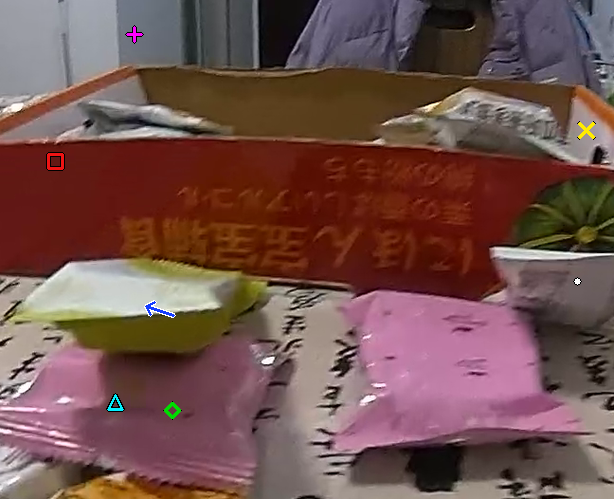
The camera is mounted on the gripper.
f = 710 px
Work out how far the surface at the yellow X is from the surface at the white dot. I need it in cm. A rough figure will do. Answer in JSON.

{"value_cm": 22}

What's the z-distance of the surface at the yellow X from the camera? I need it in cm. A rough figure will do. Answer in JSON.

{"value_cm": 42}

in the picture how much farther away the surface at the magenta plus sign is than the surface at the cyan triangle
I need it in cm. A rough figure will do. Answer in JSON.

{"value_cm": 279}

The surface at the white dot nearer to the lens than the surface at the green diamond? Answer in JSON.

{"value": false}

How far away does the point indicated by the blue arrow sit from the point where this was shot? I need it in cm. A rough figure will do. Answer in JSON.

{"value_cm": 17}

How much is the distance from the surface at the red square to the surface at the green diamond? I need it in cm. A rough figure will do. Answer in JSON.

{"value_cm": 17}

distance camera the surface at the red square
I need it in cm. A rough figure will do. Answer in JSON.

{"value_cm": 30}

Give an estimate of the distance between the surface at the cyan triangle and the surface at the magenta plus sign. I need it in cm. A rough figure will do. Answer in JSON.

{"value_cm": 305}

